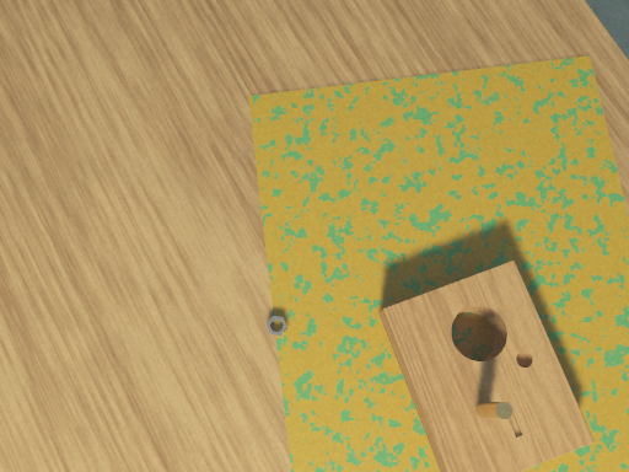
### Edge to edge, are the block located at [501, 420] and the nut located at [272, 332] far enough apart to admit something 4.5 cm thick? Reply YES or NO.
YES

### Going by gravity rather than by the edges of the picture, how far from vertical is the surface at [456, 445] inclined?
about 90°

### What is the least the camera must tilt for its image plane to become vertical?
about 76°

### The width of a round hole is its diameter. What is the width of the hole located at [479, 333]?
about 3.7 cm

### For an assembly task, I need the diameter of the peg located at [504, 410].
about 1.0 cm

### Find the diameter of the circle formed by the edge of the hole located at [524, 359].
about 1.1 cm

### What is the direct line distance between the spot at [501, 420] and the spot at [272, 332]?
about 16.2 cm

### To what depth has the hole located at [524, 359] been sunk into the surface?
about 0.7 cm

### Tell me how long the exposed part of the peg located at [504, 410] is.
about 5.2 cm

